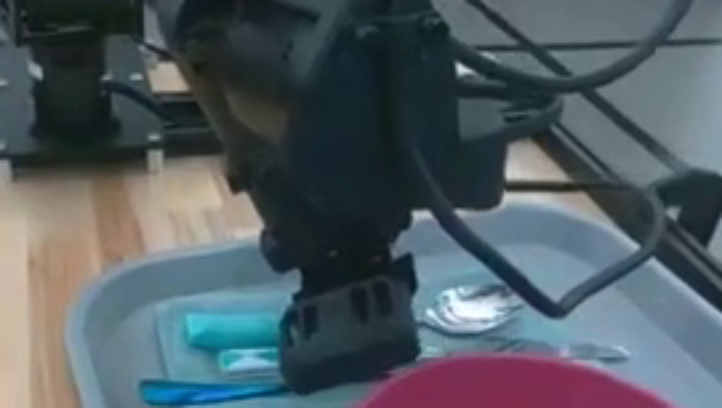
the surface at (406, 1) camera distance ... 11.0 inches
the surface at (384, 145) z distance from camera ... 11.5 inches
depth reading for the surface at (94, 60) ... 24.0 inches
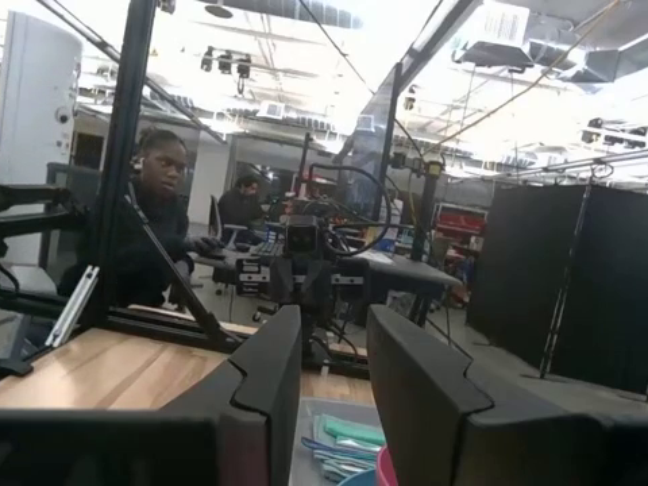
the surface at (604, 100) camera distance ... 188.4 inches
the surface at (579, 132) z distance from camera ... 191.1 inches
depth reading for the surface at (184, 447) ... 1.4 inches
